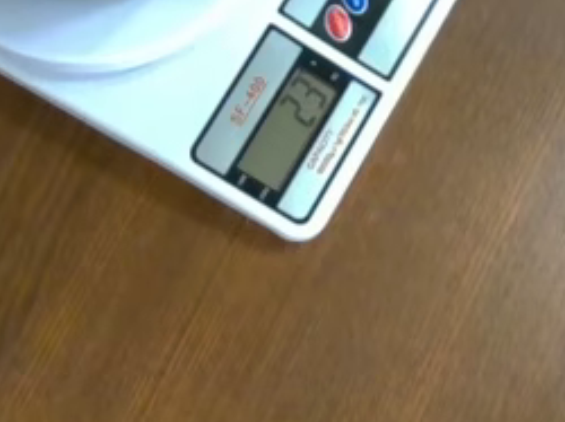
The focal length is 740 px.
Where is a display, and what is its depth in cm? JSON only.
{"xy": [306, 98], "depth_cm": 30.7}
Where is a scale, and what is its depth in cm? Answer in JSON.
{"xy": [240, 64], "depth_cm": 30.3}
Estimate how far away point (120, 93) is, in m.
0.296
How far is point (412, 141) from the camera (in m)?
0.325
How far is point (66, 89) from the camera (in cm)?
29.6
